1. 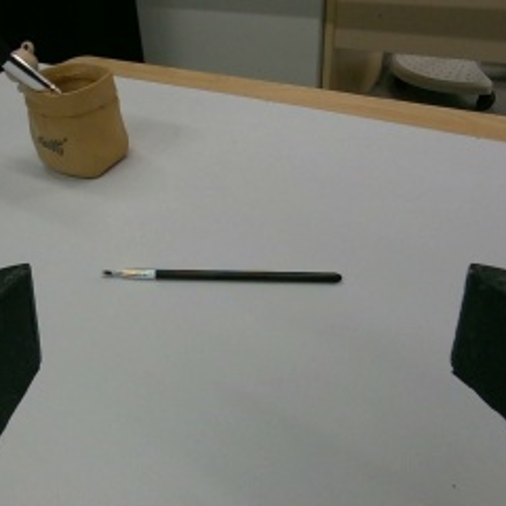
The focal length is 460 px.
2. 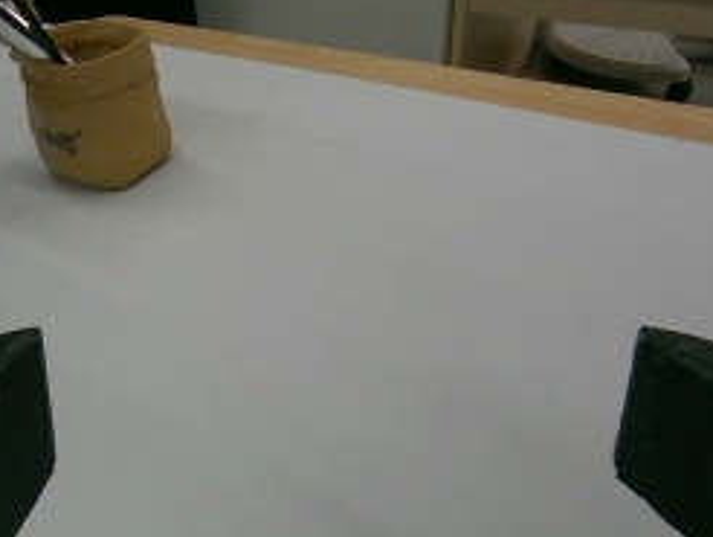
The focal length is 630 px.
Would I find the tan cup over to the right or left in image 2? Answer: left
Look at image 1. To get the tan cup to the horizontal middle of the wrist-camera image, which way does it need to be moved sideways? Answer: right
